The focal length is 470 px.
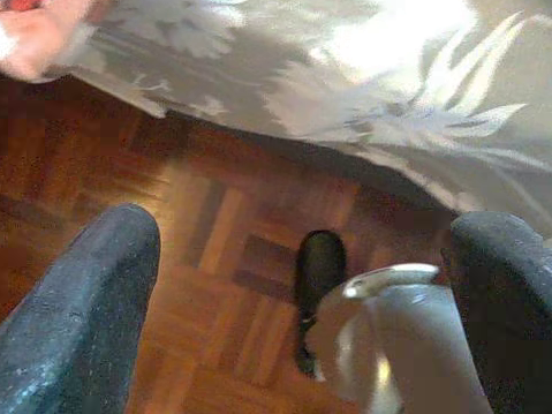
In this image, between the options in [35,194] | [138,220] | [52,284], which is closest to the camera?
[52,284]

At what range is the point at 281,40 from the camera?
0.685 ft

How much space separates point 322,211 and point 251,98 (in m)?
0.375

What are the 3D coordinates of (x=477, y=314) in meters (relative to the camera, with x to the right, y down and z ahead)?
(0.038, 0.020, 0.089)

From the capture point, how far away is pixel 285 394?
644 mm

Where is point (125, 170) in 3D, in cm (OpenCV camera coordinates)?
(-20.3, -4.9, 62.6)

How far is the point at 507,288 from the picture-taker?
7.8cm

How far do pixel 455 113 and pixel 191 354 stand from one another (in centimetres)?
52.8

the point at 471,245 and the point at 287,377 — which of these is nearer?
the point at 471,245

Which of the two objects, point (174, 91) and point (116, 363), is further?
point (174, 91)

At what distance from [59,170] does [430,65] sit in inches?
21.82

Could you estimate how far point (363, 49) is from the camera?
0.201m

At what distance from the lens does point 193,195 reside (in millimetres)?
634

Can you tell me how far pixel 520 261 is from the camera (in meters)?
0.077

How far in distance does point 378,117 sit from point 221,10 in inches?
3.70

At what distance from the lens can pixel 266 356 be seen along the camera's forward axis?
640 millimetres

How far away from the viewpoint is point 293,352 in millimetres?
644

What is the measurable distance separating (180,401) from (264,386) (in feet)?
0.387

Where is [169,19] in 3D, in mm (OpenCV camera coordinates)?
(-50, -88, 220)

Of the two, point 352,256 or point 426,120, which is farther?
point 352,256

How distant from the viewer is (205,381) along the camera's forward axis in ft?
2.104

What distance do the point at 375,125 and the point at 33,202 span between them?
533 mm

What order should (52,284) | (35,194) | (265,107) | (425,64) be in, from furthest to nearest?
(35,194) > (265,107) > (425,64) > (52,284)
